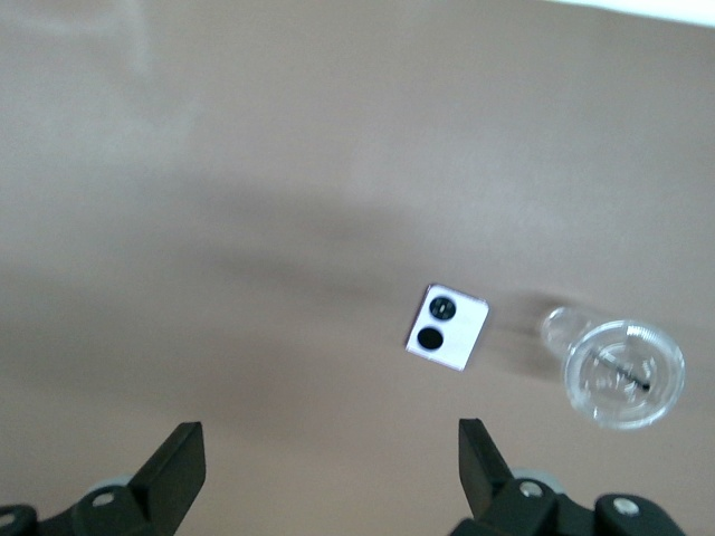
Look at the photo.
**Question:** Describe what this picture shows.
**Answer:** A pale flip-style phone with two dark round lenses and a clear glass-like container with a thin dark object in it sit on a plain beige surface, with black gripper fingers at the bottom edge.

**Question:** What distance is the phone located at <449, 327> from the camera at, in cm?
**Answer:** Approximately 52.2 centimetres.

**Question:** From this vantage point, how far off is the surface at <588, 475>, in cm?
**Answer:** 52.8 centimetres from the camera.

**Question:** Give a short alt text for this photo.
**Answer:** Black gripper fingers near a small pale phone and a clear container on a beige surface.

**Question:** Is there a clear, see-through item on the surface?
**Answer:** Yes, there is.

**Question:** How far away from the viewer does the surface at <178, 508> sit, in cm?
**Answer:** Estimated at 12.9 centimetres.

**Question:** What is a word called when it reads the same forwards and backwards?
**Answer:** It is called a palindrome.

